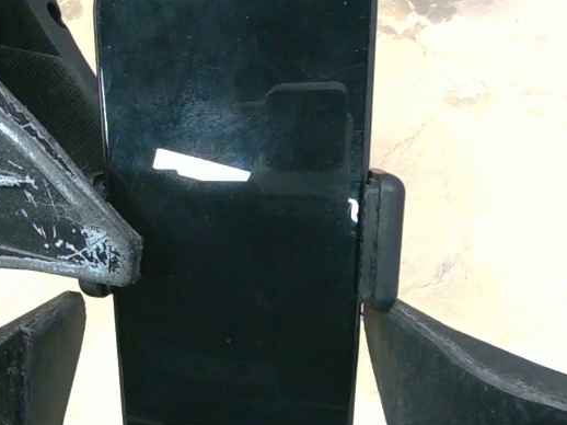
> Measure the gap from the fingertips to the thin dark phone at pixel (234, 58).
7.1 centimetres
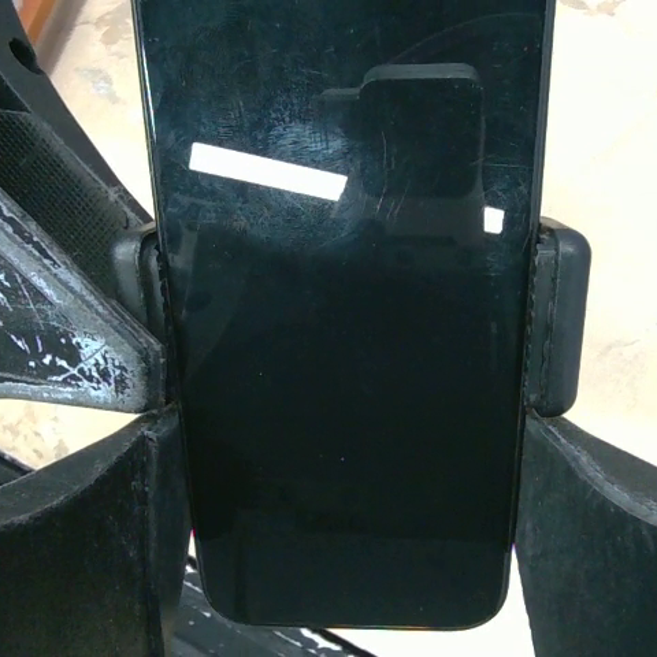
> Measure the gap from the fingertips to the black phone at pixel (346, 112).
7.2 centimetres
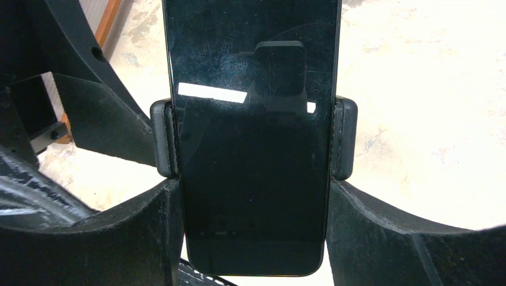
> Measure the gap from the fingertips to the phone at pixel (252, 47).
7.2 centimetres
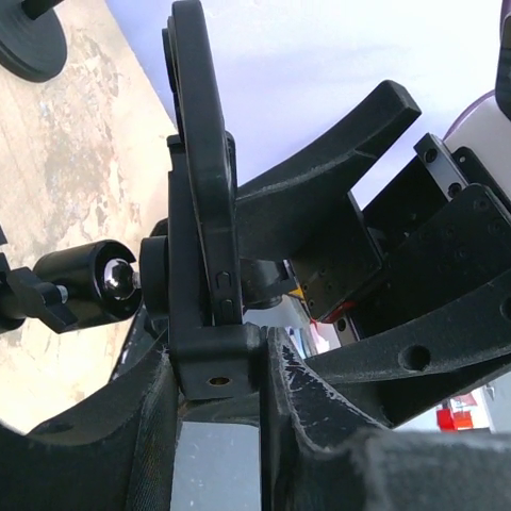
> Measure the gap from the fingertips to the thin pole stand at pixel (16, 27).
39.6 centimetres
